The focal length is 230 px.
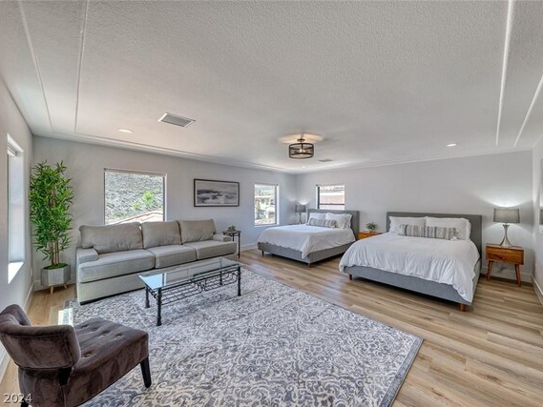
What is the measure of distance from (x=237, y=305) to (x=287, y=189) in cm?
493

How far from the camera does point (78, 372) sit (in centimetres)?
140

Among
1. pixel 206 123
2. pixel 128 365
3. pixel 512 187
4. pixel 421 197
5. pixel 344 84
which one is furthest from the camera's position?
pixel 421 197

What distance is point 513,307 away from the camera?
298 cm

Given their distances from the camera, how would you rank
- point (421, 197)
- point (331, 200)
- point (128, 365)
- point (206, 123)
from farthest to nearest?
point (331, 200) > point (421, 197) > point (206, 123) > point (128, 365)

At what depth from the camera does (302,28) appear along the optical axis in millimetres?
1349

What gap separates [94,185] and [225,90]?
3.40 metres

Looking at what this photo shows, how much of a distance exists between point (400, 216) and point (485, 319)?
9.23ft

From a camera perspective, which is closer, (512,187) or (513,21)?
(513,21)

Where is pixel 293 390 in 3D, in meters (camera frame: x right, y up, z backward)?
(0.17, -1.38, -1.73)

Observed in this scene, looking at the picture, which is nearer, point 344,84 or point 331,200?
point 344,84

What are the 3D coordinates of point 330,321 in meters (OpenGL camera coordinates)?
(0.68, -1.35, -2.67)

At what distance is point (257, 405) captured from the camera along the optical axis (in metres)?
1.61

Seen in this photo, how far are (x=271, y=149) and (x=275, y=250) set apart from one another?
2.45 m

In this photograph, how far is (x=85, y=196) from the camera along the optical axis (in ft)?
13.4

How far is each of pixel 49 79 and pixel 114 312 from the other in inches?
101

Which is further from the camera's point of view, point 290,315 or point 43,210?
point 43,210

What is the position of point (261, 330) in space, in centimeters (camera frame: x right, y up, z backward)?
(-11, -136, -252)

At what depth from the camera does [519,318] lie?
106 inches

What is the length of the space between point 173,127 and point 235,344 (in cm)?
275

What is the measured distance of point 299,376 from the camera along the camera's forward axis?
1866 millimetres

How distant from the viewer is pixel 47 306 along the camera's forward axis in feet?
10.4

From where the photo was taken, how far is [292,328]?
8.37ft
